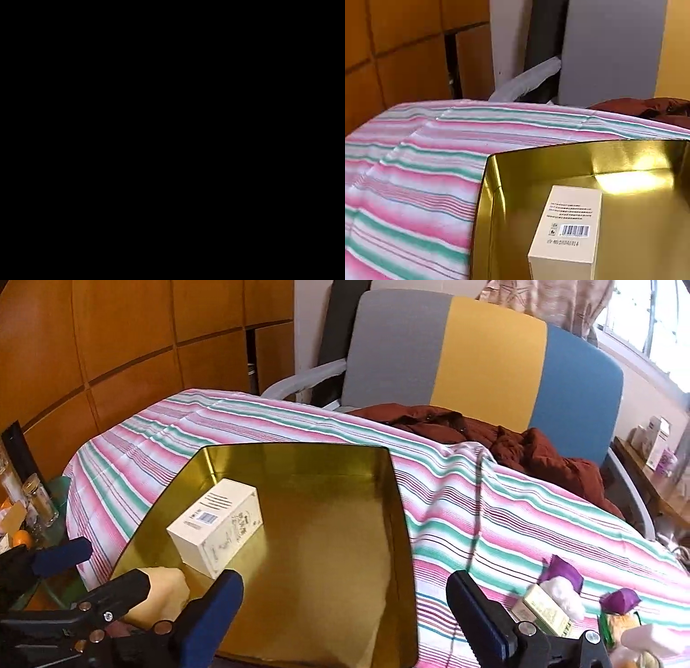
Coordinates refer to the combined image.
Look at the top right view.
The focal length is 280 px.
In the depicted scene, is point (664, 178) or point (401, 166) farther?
point (401, 166)

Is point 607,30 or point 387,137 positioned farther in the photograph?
point 607,30

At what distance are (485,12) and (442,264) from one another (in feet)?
4.648

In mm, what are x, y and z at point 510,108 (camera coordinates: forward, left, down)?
(628, 17, -72)

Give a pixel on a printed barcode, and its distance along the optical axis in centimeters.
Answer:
[576,231], 21.3 centimeters

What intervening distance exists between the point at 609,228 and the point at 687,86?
0.839m

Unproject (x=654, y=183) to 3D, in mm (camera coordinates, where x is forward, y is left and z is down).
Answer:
(337, -182, 53)

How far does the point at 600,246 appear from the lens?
0.257 meters

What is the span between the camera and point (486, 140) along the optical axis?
1.648 feet

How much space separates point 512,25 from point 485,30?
0.466 ft

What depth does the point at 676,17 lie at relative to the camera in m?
0.844

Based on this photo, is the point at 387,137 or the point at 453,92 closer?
the point at 387,137

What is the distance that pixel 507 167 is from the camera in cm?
35.7

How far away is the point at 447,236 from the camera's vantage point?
0.997 ft

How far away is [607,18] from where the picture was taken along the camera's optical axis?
3.207 ft

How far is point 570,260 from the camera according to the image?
185mm

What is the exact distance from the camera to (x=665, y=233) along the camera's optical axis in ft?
0.846

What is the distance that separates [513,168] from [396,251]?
7.11 inches
